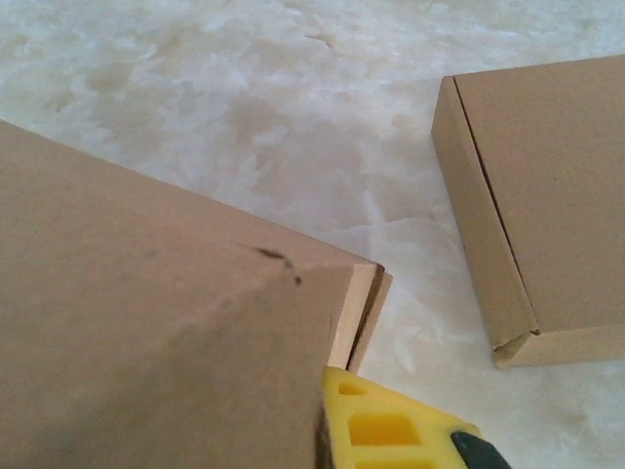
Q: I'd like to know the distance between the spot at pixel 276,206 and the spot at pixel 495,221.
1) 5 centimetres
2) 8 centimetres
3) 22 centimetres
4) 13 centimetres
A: 4
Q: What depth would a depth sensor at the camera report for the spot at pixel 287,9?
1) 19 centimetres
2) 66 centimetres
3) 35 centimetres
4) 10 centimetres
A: 3
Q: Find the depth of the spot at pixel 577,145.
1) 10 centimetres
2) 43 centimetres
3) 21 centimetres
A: 3
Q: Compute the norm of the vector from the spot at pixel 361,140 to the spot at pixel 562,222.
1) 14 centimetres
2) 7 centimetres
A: 1
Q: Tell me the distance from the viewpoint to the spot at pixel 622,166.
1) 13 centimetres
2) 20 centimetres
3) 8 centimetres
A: 2
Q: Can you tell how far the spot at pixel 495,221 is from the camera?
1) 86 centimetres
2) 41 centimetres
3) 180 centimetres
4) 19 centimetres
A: 4
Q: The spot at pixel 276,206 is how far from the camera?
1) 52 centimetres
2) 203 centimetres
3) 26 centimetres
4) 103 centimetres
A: 3
